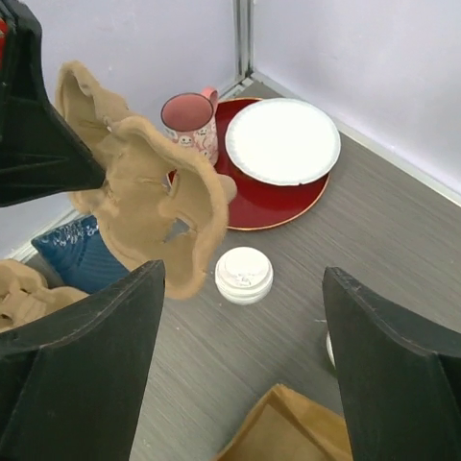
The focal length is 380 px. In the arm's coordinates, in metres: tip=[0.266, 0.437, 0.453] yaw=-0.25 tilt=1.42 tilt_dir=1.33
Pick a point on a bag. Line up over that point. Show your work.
Bag: at (287, 427)
Spot straight below the gripper: (253, 404)
Error right in the picture ≈ 0.046 m
Error up in the picture ≈ -0.028 m
Picture right, in the arm's axes = (cos(yaw), sin(yaw)) = (cos(-0.25), sin(-0.25)) = (0.969, -0.247)
Picture up, in the arm's axes = (-sin(yaw), cos(yaw)) = (0.247, 0.969)
Move = error right × picture right + error up × picture up = 0.046 × (0.969, -0.247) + (-0.028) × (0.247, 0.969) = (0.038, -0.038) m
Target = tip + move = (0.266, 0.437) + (0.038, -0.038) = (0.304, 0.399) m
Distance to move = √(0.038² + (-0.038)²) = 0.054 m
Lined up already (within 0.02 m)? 0.054 ≥ 0.02, so no
